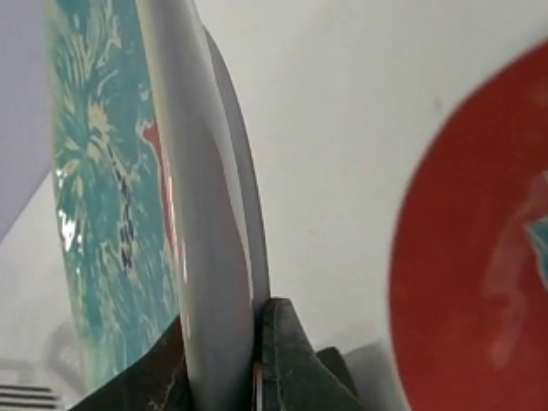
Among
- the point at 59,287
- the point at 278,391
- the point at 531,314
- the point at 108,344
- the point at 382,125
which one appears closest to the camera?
the point at 278,391

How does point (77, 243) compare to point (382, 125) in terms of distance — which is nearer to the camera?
point (77, 243)

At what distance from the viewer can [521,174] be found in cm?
30.3

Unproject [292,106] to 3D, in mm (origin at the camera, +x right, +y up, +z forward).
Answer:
(13, 69, 480)

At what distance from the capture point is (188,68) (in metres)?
0.11

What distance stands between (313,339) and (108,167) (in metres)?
0.22

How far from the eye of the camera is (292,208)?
1.513 feet

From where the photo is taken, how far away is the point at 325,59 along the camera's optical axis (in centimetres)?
45.8

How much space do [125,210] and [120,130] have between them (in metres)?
0.03

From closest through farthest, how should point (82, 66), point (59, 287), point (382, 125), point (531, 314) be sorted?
point (82, 66), point (531, 314), point (382, 125), point (59, 287)

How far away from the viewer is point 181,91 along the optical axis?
0.363 feet

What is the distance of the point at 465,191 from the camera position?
321mm

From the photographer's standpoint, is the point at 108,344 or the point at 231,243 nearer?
the point at 231,243

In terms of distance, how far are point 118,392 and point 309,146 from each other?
1.237 ft

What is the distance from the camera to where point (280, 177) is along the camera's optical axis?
0.48 m

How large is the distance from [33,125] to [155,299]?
0.63 m

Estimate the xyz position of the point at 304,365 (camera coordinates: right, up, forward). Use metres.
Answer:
(0.004, -0.024, 0.100)

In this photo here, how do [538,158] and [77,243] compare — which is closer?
[77,243]

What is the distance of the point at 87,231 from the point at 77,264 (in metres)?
0.02

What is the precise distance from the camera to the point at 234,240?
0.361ft

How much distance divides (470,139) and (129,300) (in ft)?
0.57

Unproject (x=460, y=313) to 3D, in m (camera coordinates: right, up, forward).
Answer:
(0.087, -0.050, 0.317)

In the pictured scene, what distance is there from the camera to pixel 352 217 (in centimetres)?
41.2
